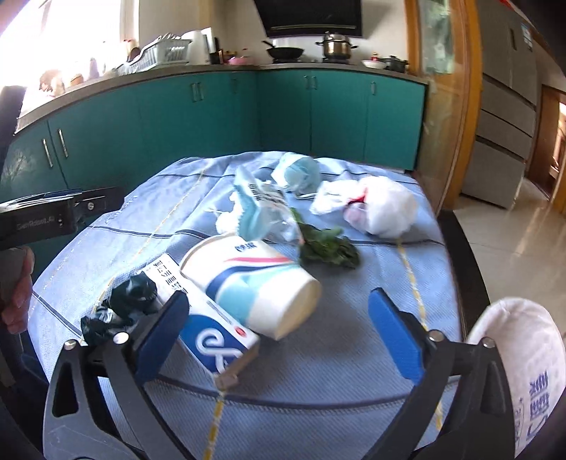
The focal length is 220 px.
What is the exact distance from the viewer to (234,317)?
13.8 centimetres

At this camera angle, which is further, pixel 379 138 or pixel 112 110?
pixel 379 138

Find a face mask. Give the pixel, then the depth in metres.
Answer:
[299,169], 0.297 metres

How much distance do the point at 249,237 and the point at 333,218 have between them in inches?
5.72

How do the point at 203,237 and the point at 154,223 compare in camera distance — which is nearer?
the point at 203,237

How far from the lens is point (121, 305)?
12.1 centimetres

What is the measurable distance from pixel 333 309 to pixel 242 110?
149.3 cm

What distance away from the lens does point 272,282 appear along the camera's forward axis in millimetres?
135

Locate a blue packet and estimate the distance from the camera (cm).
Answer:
(251, 208), 16.0 cm

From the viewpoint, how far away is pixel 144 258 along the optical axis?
22.0 centimetres

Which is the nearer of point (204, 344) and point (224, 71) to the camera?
point (204, 344)

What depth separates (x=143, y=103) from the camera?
23.86 inches

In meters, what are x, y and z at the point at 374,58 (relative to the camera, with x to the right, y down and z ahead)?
(0.807, -1.465, 1.308)

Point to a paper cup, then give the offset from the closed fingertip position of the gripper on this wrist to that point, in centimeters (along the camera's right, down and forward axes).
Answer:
[255, 283], offset (-1.7, -0.2, 0.8)

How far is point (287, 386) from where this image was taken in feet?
0.395

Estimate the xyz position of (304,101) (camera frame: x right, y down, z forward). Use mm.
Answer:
(176, -950, 1416)

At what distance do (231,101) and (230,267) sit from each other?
135.5 cm

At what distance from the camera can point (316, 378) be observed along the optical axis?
124mm

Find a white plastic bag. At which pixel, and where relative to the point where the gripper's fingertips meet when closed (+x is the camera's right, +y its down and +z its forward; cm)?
[382, 205], offset (9.8, -6.0, 6.5)

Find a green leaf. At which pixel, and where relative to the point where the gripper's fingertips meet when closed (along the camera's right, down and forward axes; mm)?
[329,247], offset (43, -20, 64)

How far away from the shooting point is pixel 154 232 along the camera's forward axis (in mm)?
262

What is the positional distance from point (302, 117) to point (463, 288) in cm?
151.7
